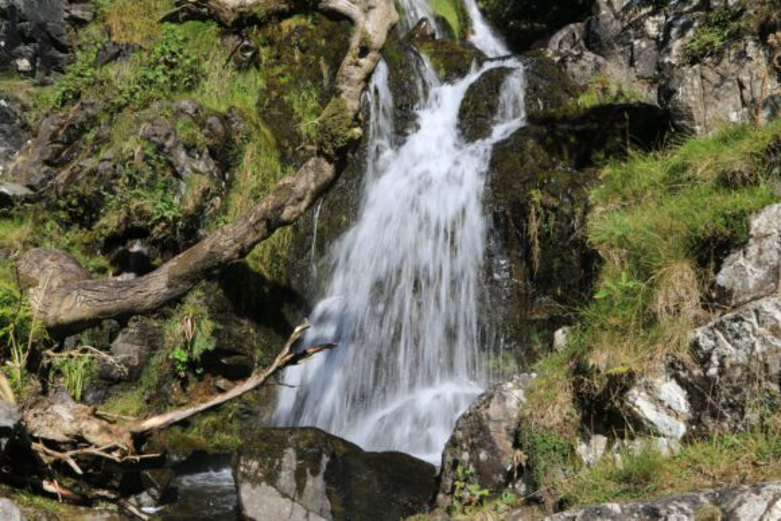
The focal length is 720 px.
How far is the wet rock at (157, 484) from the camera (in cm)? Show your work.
Edge pixels: (157, 467), (163, 502)
Real span ≈ 32.2 cm
Span in pixels = sqrt((163 - 157)^2 + (502 - 467)^2) = 36 px
Distance from the camera = focal length * real span / span in pixels = 720 * 32.2 / 36 = 644.0 cm
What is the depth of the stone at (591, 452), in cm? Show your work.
Edge pixels: (575, 450), (606, 450)
Real span ≈ 20.5 cm
Span in pixels = 606 - 575 = 31 px
Distance from the camera = focal length * real span / span in pixels = 720 * 20.5 / 31 = 476.1 cm
